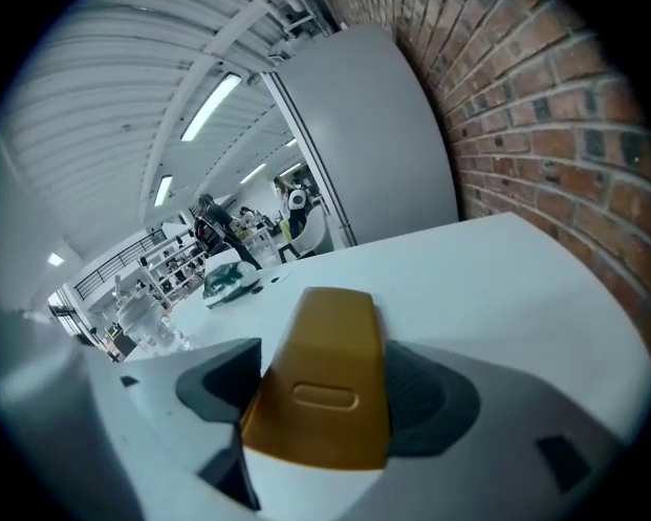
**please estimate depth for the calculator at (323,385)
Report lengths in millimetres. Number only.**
69

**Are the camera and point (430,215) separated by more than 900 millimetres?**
No

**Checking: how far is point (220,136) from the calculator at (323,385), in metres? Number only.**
4.081

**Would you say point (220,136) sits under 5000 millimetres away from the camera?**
Yes

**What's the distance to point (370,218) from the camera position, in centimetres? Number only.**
69.6

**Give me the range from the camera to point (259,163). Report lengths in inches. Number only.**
169.5

